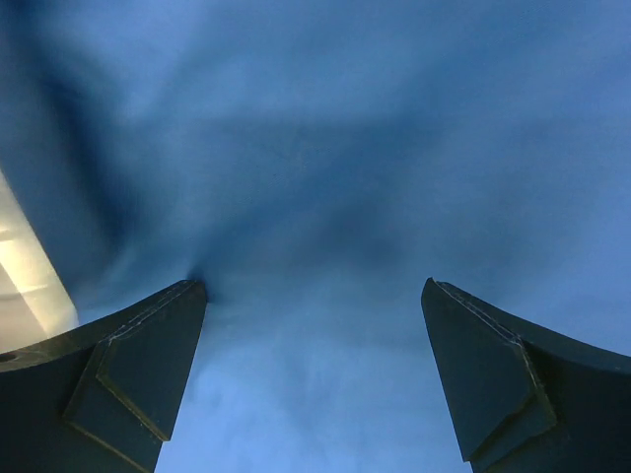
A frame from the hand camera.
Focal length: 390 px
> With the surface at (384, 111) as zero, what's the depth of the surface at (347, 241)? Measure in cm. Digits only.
2.4
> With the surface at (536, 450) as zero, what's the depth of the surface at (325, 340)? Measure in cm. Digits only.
9.0
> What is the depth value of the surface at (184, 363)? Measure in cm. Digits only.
13.2
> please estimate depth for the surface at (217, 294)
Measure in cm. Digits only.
15.2
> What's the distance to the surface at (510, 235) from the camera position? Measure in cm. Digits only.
14.0
